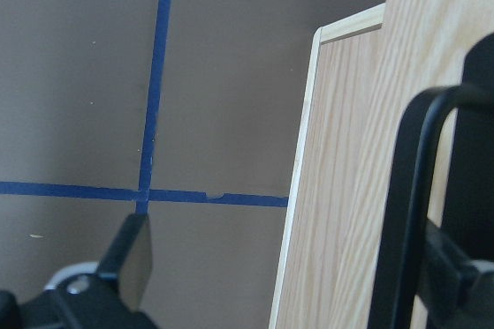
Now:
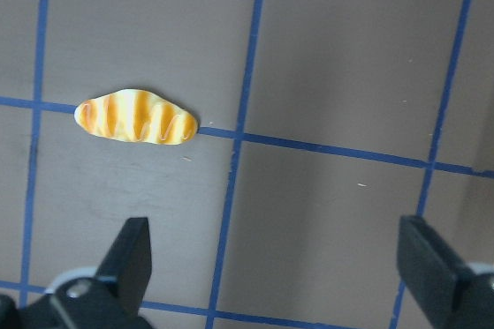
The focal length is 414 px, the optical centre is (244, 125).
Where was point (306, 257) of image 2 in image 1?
out of view
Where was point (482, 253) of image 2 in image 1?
[237, 311]
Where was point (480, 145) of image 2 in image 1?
[212, 160]
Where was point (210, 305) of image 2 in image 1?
out of view
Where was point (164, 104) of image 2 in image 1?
out of view
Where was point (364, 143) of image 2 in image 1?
[32, 170]
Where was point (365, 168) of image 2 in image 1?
[39, 208]
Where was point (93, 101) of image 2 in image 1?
out of view
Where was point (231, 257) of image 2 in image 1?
out of view
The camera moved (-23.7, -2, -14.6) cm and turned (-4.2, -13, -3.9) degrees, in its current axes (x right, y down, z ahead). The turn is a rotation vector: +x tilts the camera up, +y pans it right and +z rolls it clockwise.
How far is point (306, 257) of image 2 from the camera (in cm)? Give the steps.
Same point in image 1: out of view, so can't triangulate
Depth by eye ≈ 52.6 cm
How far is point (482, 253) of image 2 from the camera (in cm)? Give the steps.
Same point in image 1: (237, 311)
Lens distortion: small
With the camera's turn undone = (237, 311) rotated by (4.2, 13, 3.9) degrees = (319, 281)
Parallax in x = 319 - 482 = -163 px
Pixels from centre = 319 - 244 = 75 px
Depth = (focal length · move right - pixels from centre · move ahead) / parallax = (414 · (-23.7) - 75 · (-14.6)) / (-163) = (-9811.8 - (-1095)) / (-163) = -8716.8 / (-163) = 53.5 cm
